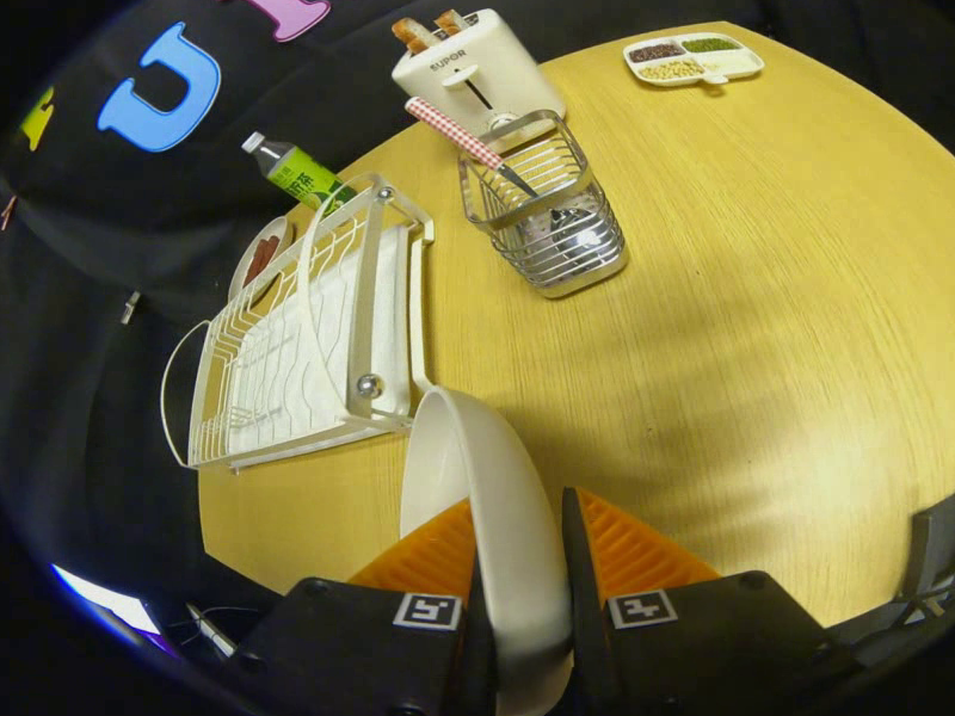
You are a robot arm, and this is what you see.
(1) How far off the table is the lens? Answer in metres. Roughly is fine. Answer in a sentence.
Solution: It's 0.22 metres up.
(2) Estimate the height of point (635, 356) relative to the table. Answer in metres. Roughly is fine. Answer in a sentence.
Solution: It's 0.00 metres up.
